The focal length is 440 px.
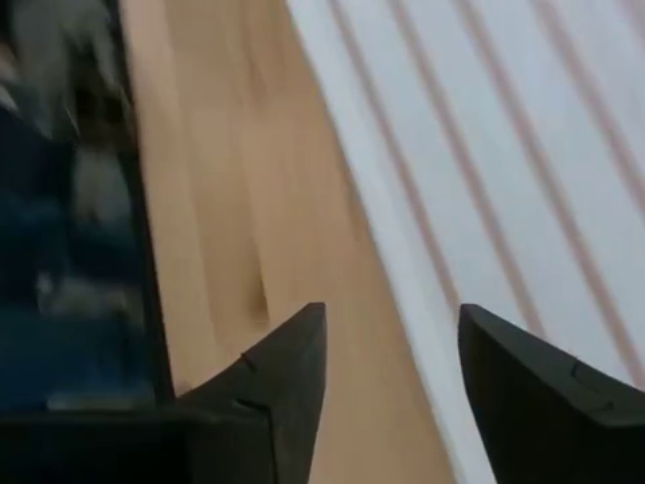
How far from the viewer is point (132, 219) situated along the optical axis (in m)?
0.34

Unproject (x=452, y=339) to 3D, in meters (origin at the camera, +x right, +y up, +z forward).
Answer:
(0.067, -0.050, 0.220)

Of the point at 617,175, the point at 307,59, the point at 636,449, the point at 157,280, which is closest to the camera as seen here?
the point at 636,449

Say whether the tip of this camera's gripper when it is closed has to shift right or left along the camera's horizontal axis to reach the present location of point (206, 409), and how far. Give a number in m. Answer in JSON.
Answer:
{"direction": "left", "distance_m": 0.034}

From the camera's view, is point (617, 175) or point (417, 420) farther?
point (417, 420)

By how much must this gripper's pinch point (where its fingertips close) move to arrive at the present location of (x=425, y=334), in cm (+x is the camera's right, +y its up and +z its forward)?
(3.6, -3.0, 11.9)

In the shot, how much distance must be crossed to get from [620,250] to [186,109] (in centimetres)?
28.7

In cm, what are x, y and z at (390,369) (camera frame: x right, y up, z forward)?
(3.7, -7.0, 23.6)

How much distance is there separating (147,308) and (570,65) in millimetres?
310

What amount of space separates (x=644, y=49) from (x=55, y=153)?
43.60 inches

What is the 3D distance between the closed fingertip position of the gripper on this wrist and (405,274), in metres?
0.13

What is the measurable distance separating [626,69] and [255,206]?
21.4 cm

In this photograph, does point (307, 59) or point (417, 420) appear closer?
point (417, 420)

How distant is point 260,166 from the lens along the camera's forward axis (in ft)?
0.94

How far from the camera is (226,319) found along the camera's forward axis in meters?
0.29

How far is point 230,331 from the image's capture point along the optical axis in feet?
0.95

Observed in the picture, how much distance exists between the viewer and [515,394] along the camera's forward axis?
0.244ft

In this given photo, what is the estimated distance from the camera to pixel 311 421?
8.8 centimetres

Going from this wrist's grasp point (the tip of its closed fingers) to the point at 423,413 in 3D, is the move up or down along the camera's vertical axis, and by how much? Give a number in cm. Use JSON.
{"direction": "down", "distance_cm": 7.1}

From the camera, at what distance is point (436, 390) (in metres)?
0.22

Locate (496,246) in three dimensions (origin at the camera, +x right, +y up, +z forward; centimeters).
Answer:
(8.7, -0.2, 21.2)

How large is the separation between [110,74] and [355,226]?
24.6 centimetres

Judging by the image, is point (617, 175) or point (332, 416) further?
point (332, 416)

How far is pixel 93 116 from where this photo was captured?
1.039 ft

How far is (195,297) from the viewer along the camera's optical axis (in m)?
0.31

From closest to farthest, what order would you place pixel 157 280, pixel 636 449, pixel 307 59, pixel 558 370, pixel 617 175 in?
pixel 636 449
pixel 558 370
pixel 617 175
pixel 307 59
pixel 157 280

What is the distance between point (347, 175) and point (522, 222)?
0.10m
